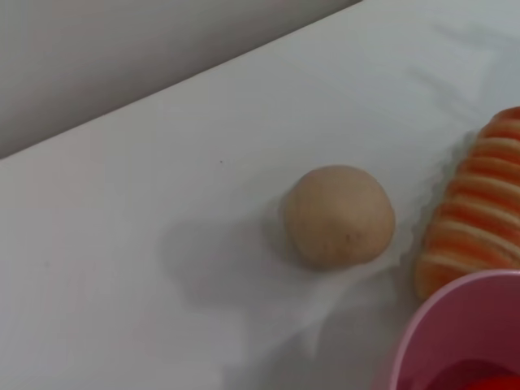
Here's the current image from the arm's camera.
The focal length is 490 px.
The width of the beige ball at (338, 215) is 6 cm.
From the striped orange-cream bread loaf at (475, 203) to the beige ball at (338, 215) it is 8 cm.
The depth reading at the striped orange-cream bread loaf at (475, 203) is 27 cm.
